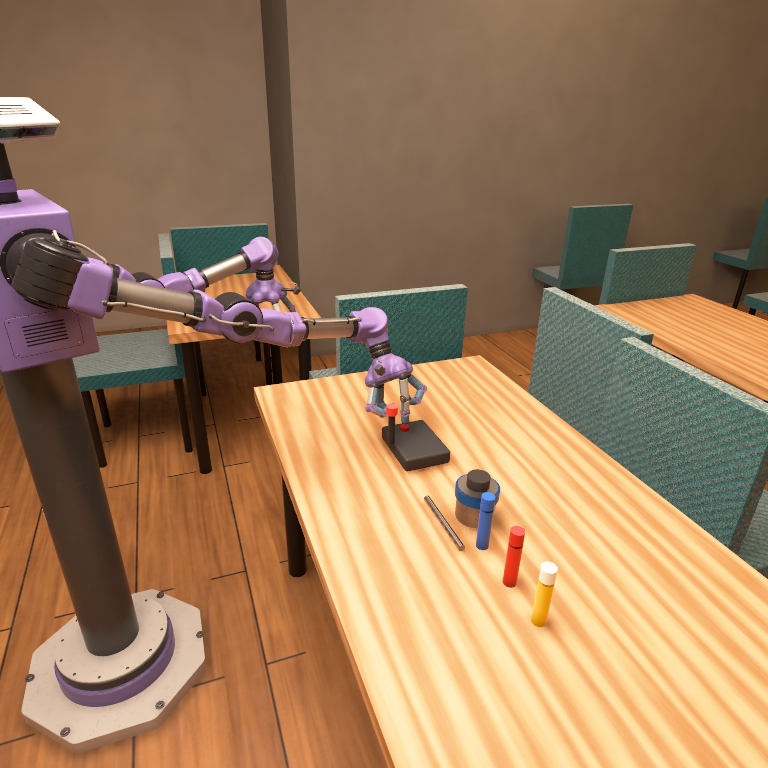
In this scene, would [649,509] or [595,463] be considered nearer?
[649,509]

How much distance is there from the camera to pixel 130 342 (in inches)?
112.06

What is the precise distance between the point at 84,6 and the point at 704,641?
4403 mm

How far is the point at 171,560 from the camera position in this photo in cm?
219.8

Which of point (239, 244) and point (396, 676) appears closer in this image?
point (396, 676)

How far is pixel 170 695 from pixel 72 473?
755 mm

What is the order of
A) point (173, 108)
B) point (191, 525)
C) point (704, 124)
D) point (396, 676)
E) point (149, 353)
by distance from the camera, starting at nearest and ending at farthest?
point (396, 676) → point (191, 525) → point (149, 353) → point (173, 108) → point (704, 124)

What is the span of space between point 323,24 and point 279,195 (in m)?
1.118

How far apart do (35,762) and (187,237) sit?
2286 millimetres

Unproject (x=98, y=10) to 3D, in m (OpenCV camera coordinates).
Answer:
(-1.760, -2.302, 3.483)

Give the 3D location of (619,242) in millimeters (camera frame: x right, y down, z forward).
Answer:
(1679, -1009, 4030)

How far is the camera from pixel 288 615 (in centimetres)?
197.6

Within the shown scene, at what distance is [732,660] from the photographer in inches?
38.63

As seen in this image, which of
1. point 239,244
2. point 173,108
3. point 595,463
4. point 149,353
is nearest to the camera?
point 595,463

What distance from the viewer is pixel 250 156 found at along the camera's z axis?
162.99 inches

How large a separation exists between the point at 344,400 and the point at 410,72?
2500 millimetres

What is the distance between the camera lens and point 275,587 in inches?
82.20

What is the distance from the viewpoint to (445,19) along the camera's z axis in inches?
130.81

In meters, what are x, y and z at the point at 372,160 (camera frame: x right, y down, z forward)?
(-0.072, -1.393, 3.523)

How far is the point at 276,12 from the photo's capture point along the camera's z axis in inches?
127.68

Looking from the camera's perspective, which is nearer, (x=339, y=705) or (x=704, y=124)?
(x=339, y=705)

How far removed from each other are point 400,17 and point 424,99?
1.479ft

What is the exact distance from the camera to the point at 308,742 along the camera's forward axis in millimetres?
1588
